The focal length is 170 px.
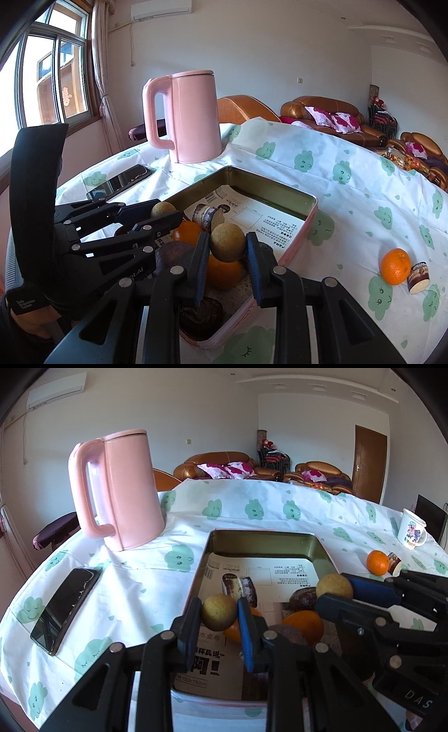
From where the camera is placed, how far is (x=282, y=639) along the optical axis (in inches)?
2.85

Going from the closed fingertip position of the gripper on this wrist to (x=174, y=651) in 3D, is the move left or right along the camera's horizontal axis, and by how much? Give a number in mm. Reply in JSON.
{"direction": "left", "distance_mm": 21}

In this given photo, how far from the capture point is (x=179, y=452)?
7.645 feet

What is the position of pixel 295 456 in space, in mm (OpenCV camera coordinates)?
(1934, -2599, 3436)

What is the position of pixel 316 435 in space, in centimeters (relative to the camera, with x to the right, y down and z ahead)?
(234.4, -298.2, 278.8)

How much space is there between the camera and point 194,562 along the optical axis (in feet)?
0.80

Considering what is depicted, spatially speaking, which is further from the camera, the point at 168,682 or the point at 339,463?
the point at 339,463

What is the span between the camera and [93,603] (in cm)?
17.8

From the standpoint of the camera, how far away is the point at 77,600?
17.3cm

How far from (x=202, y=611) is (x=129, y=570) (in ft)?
0.59

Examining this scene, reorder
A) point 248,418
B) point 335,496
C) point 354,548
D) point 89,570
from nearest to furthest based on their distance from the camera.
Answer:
point 89,570 < point 354,548 < point 335,496 < point 248,418

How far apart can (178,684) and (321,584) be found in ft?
0.43

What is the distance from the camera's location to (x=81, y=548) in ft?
0.87

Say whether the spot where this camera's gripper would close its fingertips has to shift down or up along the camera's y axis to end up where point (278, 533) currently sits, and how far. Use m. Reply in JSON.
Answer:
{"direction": "up", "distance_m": 0.070}

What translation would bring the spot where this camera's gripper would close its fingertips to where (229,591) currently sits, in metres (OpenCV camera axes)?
(0.009, -0.005, 0.026)

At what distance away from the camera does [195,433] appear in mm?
2370

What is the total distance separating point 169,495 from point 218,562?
0.25m

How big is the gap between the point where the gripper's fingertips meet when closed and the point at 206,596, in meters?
0.06

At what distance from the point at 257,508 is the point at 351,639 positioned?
333 millimetres

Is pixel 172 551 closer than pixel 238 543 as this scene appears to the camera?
No

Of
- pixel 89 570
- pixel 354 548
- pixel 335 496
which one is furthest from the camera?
pixel 335 496

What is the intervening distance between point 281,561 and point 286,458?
4.38 meters

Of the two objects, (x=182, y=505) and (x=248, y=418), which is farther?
(x=248, y=418)

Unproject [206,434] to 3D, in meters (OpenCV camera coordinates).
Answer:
(-0.228, -2.306, 2.539)

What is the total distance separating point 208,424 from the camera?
8.060 ft

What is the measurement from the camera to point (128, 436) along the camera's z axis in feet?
0.64

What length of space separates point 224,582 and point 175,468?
9.129ft
